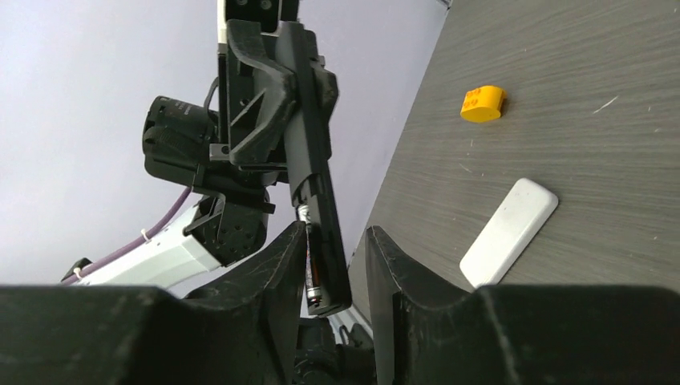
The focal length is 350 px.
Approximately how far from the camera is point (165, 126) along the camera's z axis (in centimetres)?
29.5

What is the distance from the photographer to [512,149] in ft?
1.44

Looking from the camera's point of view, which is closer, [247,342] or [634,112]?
[247,342]

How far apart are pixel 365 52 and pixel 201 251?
2.014ft

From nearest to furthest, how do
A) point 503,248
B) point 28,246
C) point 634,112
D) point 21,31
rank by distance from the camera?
point 634,112 < point 503,248 < point 21,31 < point 28,246

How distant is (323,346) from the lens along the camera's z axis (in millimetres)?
477

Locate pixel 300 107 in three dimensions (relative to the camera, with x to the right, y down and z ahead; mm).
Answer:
(-20, -41, 165)

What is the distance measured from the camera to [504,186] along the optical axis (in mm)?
431

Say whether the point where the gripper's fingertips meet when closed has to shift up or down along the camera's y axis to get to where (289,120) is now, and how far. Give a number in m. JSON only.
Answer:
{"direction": "up", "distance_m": 0.054}

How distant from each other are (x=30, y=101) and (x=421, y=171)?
2.310 feet

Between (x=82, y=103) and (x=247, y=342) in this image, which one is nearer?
(x=247, y=342)

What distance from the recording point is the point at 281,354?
8.7 centimetres

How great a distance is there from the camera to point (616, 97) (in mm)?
338

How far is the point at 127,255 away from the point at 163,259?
0.162ft

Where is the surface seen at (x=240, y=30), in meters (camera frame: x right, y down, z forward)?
(-0.069, -0.111, 0.233)

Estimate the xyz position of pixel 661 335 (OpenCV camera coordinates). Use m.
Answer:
(0.029, 0.013, 0.032)

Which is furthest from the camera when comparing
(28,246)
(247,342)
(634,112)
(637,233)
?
(28,246)

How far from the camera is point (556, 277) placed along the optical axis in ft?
1.08

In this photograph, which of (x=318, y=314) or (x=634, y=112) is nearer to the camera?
(x=318, y=314)

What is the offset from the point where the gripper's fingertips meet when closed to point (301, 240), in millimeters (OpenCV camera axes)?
(-12, 0, -23)

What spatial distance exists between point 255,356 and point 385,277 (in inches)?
1.52

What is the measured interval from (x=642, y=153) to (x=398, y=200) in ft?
1.29

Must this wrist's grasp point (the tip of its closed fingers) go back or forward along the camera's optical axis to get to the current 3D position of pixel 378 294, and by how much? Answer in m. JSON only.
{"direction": "back", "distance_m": 0.056}

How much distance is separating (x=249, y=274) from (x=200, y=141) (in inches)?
9.71

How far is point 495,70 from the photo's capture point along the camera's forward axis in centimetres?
52.8

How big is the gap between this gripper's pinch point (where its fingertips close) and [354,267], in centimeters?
60.2

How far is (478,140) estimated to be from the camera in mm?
506
